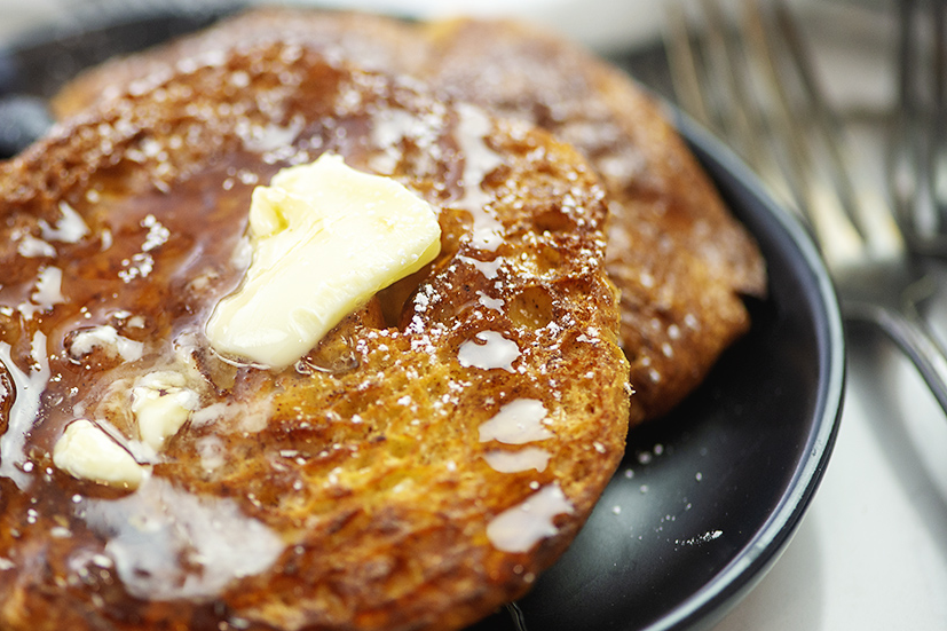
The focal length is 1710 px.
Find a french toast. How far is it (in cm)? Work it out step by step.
Position in the image: (574, 105)
Opposite edges: (244, 13), (760, 288)
Size in the image = √((760 − 244)² + (288 − 13)²) = 585 px
Actual size ≈ 9.0 cm
Depth = focal length × actual size ÷ size in the image = 1710 × 9.0 ÷ 585 = 26.3 cm
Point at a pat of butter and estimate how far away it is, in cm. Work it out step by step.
Position in the image: (317, 258)
Opposite edges: (219, 352), (400, 184)
Size in the image = √((400 − 219)² + (352 − 184)²) = 247 px
Actual size ≈ 3.2 cm
Depth = focal length × actual size ÷ size in the image = 1710 × 3.2 ÷ 247 = 22.2 cm
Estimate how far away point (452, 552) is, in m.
0.201
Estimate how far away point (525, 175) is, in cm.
23.5
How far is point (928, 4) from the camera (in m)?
0.312
